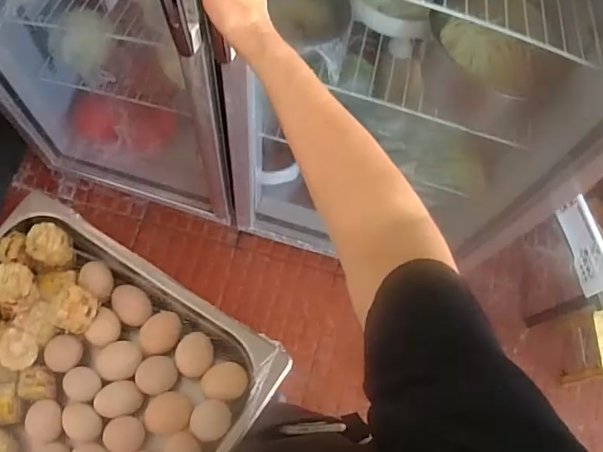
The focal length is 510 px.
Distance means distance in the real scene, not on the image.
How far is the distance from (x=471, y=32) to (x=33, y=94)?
101.5 cm

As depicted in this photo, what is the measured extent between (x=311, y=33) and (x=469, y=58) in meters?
0.284

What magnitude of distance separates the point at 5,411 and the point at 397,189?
17.13 inches

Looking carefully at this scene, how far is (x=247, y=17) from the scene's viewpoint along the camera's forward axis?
1.379ft

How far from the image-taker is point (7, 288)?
1.502 ft

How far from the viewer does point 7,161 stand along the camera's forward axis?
143.9cm

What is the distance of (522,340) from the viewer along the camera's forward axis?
1454 mm

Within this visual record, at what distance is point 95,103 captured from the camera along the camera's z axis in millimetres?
1228

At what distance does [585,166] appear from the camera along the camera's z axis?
678 millimetres

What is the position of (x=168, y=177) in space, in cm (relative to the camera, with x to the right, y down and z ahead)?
(-37.5, -13.8, 140.5)

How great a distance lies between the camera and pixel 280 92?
1.422 ft

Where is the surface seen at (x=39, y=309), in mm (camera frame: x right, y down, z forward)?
(-274, 91, 485)

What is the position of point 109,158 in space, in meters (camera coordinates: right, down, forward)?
(-0.522, -0.185, 1.317)

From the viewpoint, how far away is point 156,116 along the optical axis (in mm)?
1281

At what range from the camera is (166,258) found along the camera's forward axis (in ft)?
4.657
